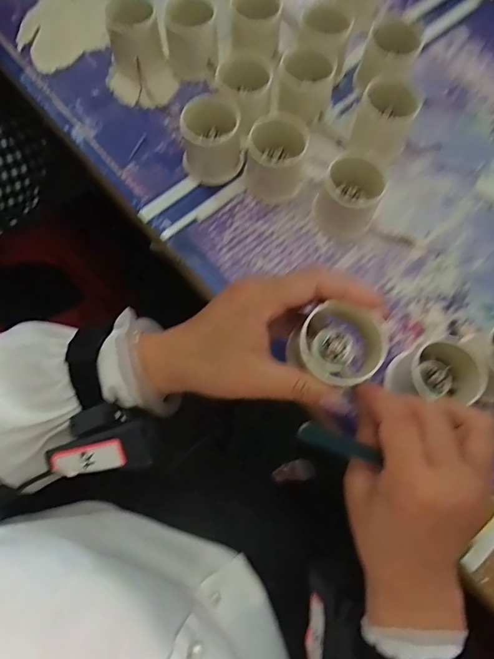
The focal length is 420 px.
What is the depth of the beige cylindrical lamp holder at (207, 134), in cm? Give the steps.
Edges: (208, 93), (215, 186)
True size ≈ 8.6 cm
Size in pixels = sqrt((215 - 208)^2 + (186 - 93)^2) = 93 px
Depth = focal length * true size / size in pixels = 420 * 8.6 / 93 = 38.8 cm
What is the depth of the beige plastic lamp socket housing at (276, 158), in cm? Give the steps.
Edges: (284, 112), (268, 204)
True size ≈ 8.2 cm
Size in pixels = sqrt((284 - 268)^2 + (204 - 112)^2) = 93 px
Depth = focal length * true size / size in pixels = 420 * 8.2 / 93 = 37.0 cm
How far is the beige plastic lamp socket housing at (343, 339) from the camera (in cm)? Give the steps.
Edges: (303, 322), (381, 366)
True size ≈ 5.7 cm
Size in pixels = sqrt((381 - 303)^2 + (366 - 322)^2) = 90 px
Depth = focal length * true size / size in pixels = 420 * 5.7 / 90 = 26.6 cm
